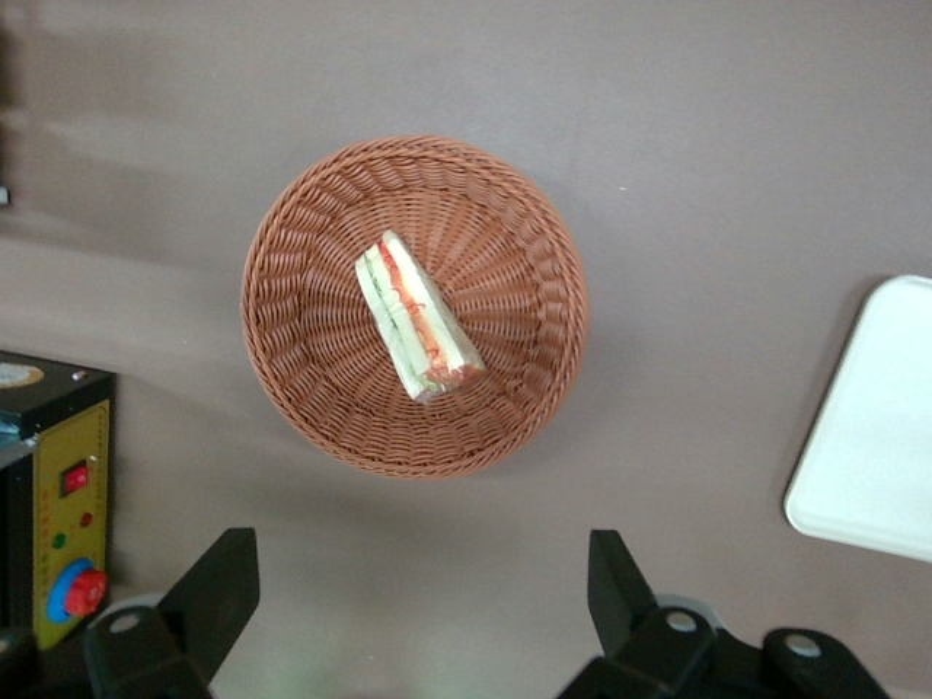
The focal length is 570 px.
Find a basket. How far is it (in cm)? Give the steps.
Position in the image: (313, 366)
Edge pixels: (241, 307), (586, 307)
Apparent size = 586 - 241 = 345 px
Physical size: about 29.2 cm
Distance from the camera = focal length * physical size / apparent size = 570 * 29.2 / 345 = 48.2 cm
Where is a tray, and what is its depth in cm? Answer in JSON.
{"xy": [874, 439], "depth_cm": 54.4}
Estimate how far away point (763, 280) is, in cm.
51.4
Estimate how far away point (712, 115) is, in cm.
47.9
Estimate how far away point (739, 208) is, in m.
0.498
